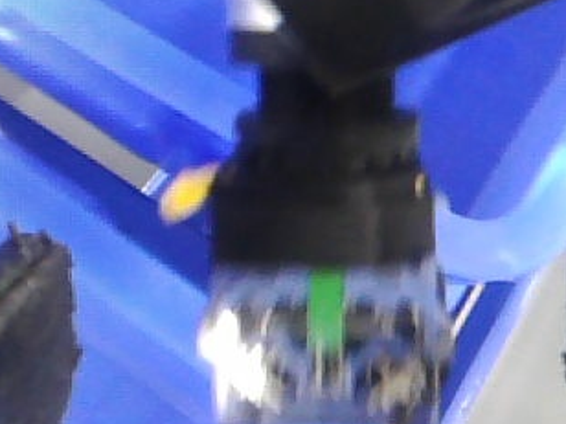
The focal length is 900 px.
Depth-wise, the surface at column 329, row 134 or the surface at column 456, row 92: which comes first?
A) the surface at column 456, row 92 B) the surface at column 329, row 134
B
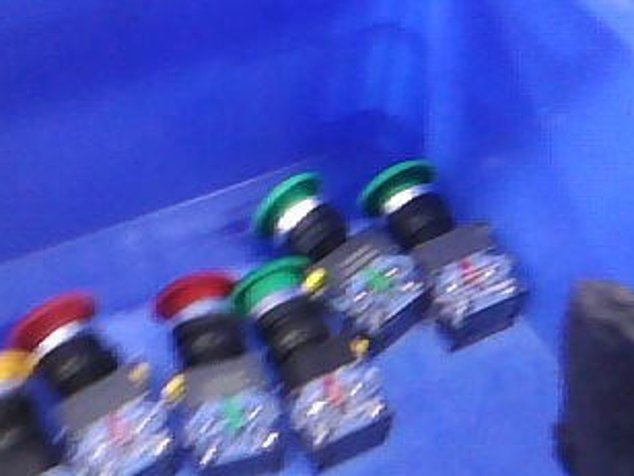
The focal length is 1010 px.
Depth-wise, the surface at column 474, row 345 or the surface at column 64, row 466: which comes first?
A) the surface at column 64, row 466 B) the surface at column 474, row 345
A
